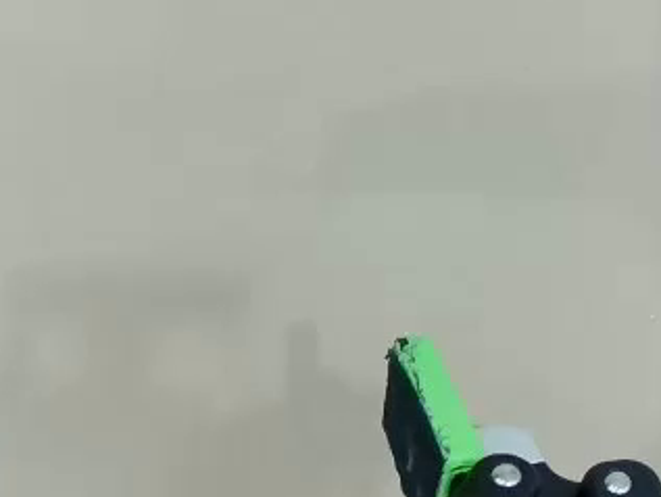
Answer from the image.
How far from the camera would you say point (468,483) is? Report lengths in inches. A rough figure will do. Roughly 4 in from the viewpoint.
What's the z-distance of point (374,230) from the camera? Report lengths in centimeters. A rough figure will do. Maybe 25 cm.
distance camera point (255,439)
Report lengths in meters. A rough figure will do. 0.25 m.
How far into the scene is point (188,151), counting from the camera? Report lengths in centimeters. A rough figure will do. Roughly 25 cm from the viewpoint.
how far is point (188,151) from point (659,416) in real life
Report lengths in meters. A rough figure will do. 0.20 m
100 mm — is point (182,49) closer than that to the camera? No
